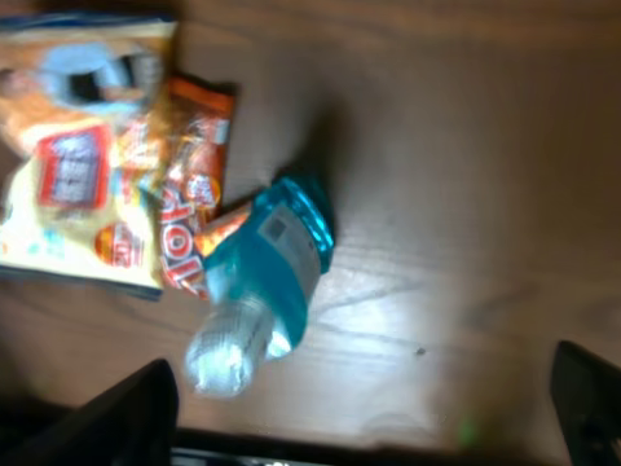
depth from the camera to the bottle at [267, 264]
22.8 centimetres
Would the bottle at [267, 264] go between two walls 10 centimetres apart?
yes
